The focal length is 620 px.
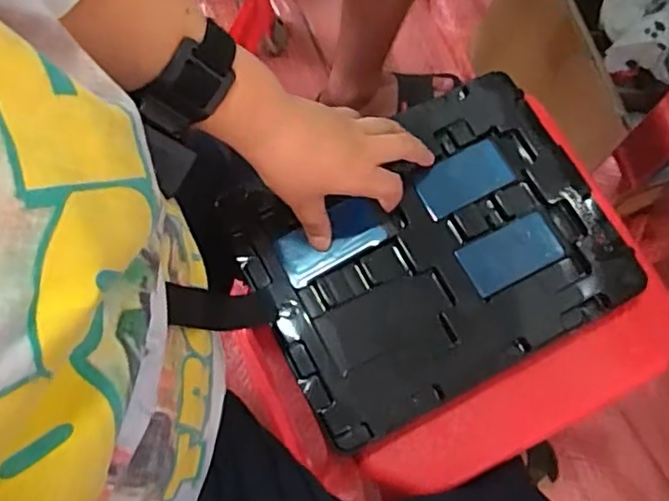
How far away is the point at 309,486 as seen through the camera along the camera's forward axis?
1.368ft

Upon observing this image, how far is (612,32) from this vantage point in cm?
79.8

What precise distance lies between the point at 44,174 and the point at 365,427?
12.48 inches

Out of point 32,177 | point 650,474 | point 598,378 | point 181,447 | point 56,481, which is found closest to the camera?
point 32,177

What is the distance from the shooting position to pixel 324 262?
18.72 inches

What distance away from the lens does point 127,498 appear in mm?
291

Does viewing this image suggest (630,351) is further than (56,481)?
Yes

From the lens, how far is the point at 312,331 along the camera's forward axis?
0.46 m

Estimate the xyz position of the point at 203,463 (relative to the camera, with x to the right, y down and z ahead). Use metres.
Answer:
(-0.074, 0.121, 0.351)

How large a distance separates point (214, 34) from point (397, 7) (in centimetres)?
67.5

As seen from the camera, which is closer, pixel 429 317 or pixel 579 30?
pixel 429 317

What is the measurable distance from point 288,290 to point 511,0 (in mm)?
582

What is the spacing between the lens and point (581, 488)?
34.52 inches

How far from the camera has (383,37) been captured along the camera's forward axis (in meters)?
0.99

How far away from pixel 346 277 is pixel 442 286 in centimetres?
7.4

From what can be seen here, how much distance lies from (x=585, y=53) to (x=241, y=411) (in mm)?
614

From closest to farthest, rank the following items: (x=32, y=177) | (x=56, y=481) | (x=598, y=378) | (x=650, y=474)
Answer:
(x=32, y=177), (x=56, y=481), (x=598, y=378), (x=650, y=474)

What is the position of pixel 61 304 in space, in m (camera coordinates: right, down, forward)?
(-0.082, 0.016, 0.187)

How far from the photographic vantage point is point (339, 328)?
0.46m

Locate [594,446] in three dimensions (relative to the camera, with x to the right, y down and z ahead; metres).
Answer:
(0.378, 0.285, 0.902)

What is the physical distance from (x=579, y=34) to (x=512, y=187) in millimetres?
382

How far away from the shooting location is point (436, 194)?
0.50 m

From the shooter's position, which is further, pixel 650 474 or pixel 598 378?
pixel 650 474
